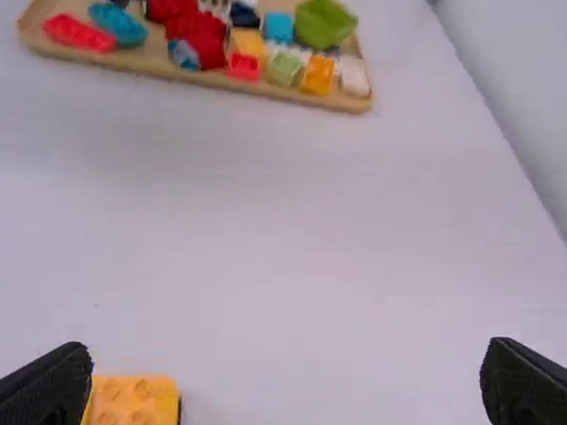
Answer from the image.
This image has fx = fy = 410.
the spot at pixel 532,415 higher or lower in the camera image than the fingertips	lower
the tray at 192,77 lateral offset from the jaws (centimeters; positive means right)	-10
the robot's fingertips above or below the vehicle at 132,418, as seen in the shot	above
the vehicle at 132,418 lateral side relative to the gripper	left
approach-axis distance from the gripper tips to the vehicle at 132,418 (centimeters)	7
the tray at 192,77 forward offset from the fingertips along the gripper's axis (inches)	15
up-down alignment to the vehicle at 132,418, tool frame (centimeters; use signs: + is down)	11
